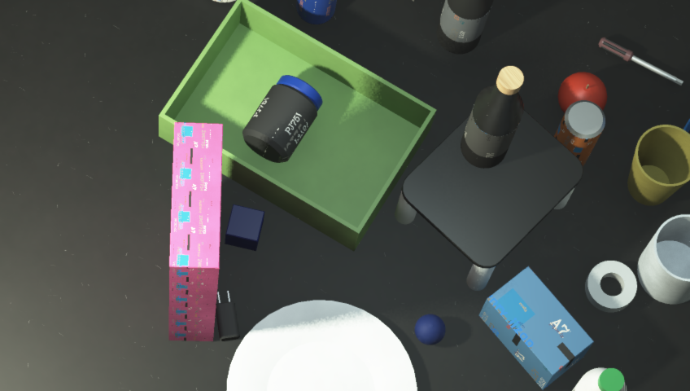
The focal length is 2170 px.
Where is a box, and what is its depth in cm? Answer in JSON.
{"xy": [194, 230], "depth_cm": 249.3}
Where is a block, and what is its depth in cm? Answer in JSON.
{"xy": [244, 227], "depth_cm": 278.7}
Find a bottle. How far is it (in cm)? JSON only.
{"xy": [494, 120], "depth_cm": 262.6}
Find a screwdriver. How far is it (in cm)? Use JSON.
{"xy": [630, 56], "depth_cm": 293.9}
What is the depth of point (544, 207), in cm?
275.6
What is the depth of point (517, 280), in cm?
275.6
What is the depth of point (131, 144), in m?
2.857
